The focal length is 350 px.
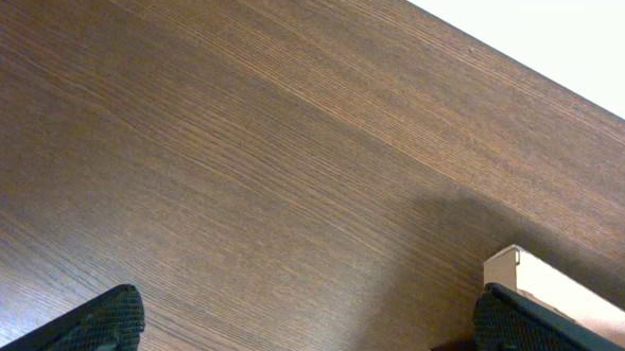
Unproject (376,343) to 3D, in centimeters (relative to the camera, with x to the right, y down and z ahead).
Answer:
(6.6, 17.3, 35.1)

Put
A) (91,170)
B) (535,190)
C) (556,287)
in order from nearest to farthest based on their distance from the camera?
(556,287) < (91,170) < (535,190)

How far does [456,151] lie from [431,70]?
91mm

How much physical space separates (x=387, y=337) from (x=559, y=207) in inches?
9.29

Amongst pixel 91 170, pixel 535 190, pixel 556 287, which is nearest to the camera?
pixel 556 287

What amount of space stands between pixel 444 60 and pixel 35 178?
434 mm

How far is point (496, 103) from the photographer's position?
1.226ft

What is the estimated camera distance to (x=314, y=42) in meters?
0.363

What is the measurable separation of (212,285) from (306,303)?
0.095 m

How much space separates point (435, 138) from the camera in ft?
1.203

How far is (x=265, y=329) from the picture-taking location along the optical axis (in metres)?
0.344

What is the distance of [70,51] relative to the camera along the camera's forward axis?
34.5cm

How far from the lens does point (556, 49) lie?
379 millimetres

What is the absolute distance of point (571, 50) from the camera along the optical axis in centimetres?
38.0

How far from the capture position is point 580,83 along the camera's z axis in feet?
1.245

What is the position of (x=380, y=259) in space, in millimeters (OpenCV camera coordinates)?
(70, 87, 356)

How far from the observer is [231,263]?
1.132 feet

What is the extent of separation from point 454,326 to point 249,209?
9.71 inches

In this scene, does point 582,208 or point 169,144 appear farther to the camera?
point 582,208

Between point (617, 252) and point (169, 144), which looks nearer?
point (169, 144)

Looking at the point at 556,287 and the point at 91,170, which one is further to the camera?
the point at 91,170

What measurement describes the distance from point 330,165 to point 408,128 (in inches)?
3.62

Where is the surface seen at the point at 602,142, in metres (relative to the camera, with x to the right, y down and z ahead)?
(0.325, -0.037, 0.380)
